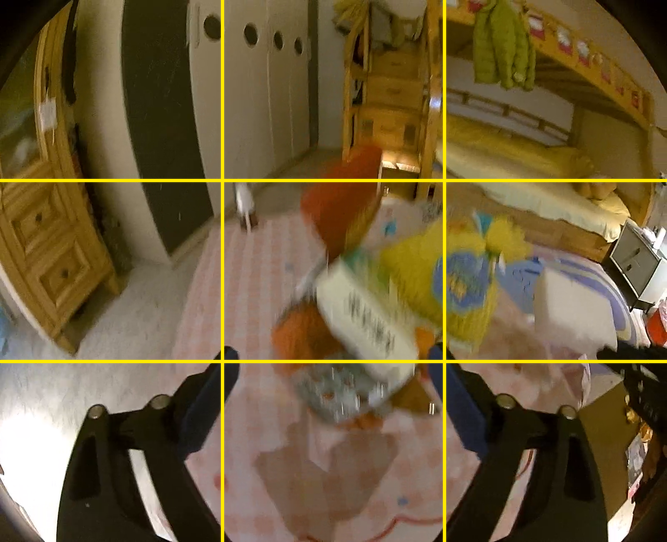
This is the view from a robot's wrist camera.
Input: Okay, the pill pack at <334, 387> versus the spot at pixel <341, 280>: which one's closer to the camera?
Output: spot at pixel <341, 280>
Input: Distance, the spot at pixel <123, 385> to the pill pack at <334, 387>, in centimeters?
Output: 85.0
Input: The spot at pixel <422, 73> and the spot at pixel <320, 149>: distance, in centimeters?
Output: 136.2
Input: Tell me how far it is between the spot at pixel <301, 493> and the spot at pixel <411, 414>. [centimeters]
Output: 11.7
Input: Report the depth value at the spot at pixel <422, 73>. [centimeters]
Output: 147.4
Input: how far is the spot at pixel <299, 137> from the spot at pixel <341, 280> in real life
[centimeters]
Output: 232.9
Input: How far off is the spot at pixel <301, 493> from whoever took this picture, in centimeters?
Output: 14.9
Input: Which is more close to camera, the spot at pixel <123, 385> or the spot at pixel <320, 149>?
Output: spot at pixel <123, 385>
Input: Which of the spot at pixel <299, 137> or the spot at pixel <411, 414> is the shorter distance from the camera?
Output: spot at pixel <411, 414>
